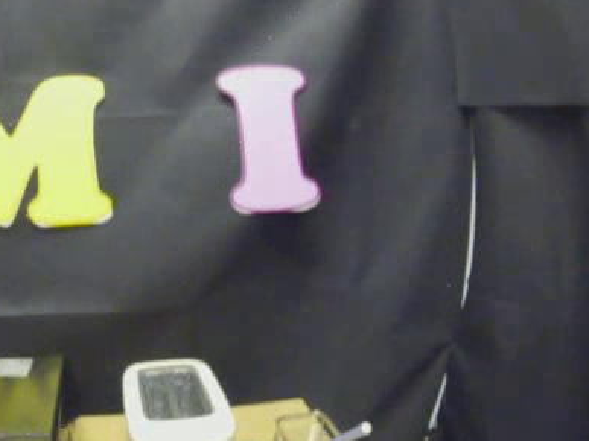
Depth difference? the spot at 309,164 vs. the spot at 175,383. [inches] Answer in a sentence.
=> The gap is 13.2 inches.
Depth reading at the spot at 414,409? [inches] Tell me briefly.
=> Depth: 42.2 inches.
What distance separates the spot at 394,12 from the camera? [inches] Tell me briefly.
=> 38.2 inches from the camera.
